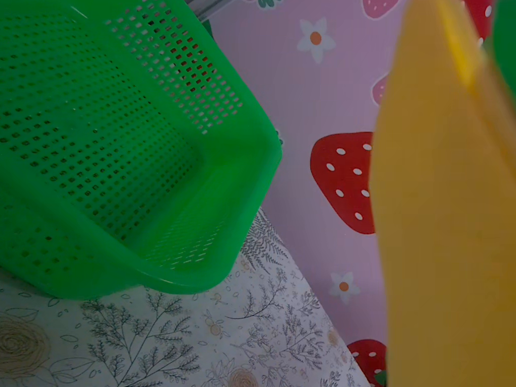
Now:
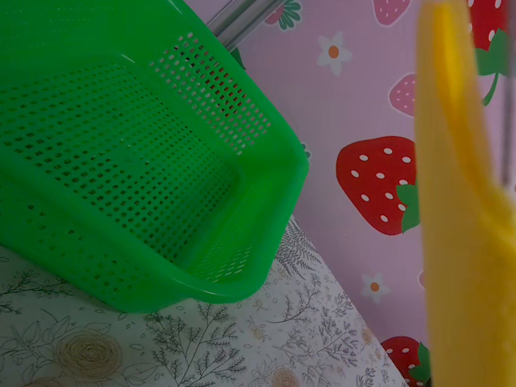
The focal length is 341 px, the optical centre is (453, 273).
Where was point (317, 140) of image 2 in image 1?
[291, 129]
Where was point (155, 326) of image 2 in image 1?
[94, 316]
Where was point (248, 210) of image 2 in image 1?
[212, 194]
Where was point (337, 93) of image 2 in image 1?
[317, 81]
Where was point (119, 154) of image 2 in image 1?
[61, 117]
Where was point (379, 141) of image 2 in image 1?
[359, 136]
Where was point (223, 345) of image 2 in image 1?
[174, 341]
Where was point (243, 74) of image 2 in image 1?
[214, 48]
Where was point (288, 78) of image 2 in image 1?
[263, 59]
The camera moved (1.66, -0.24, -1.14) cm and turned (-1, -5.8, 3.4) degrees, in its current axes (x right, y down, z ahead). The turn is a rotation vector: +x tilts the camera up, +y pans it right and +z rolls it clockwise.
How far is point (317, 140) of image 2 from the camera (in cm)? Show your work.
Match in image 1: (291, 129)
Lens distortion: small, but non-square pixels can throw off triangulation
Depth by eye ~ 63.5 cm
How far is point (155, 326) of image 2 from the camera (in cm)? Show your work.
Match in image 1: (94, 316)
Lens distortion: small
Corrected for the turn = (94, 316) rotated by (1, 5.8, -3.4) degrees = (163, 325)
Shift in x = 163 - 155 = 8 px, too small to triangulate
Depth by eye ~ 31.2 cm
